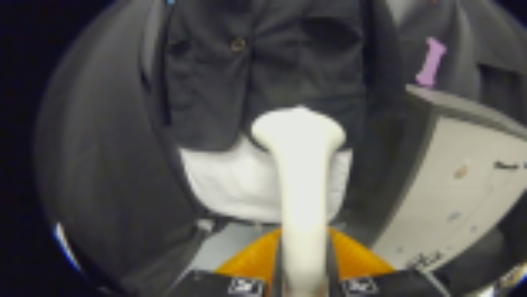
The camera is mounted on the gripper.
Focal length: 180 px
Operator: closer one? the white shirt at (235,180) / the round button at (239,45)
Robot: the round button
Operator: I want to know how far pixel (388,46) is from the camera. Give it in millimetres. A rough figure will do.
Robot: 202 mm
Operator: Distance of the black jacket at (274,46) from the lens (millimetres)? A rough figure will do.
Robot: 236 mm
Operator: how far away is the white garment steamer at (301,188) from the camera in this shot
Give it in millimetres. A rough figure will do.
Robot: 133 mm
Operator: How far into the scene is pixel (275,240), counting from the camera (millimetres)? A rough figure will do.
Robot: 117 mm
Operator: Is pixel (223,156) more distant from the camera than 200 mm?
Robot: yes
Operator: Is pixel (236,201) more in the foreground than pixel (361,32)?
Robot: no
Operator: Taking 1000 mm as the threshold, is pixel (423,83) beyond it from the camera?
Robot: no
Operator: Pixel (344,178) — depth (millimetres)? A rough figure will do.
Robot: 281 mm
